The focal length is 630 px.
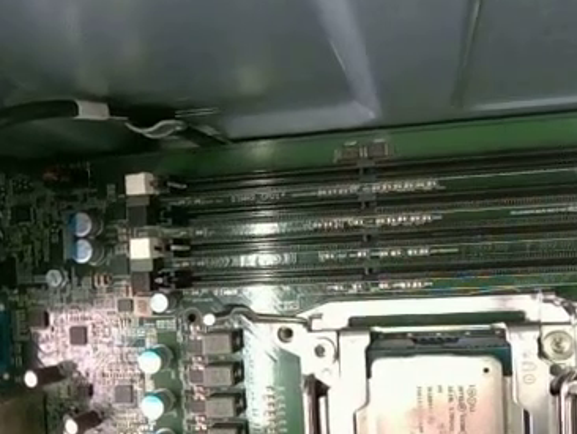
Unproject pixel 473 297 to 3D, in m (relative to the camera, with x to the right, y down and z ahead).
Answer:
(0.055, 0.024, 0.183)

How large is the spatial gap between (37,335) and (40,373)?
16 millimetres

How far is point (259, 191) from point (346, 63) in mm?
68

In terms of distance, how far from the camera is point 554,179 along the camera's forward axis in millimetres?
180

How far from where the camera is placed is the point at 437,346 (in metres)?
0.182

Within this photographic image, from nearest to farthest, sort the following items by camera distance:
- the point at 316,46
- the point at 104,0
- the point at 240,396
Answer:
the point at 104,0 < the point at 316,46 < the point at 240,396

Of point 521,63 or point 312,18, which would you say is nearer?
point 312,18

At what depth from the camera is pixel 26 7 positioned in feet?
0.352

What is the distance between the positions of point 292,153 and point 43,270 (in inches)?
3.78

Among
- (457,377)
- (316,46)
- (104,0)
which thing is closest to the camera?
(104,0)

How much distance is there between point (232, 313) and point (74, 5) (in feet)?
0.376

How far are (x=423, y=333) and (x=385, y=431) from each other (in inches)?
1.23

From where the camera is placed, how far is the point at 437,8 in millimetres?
111

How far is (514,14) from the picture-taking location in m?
0.115

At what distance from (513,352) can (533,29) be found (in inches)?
3.60

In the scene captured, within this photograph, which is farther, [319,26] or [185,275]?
[185,275]

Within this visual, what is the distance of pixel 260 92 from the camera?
0.537 ft

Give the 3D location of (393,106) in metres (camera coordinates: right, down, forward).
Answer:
(0.029, -0.030, 0.175)

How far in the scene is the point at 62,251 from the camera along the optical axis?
215 millimetres

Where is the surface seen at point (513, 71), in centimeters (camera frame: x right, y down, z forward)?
(5.2, -3.3, 14.9)

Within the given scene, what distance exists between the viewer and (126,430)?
0.206 meters

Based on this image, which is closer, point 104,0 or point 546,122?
point 104,0

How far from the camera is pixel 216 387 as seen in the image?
0.198m
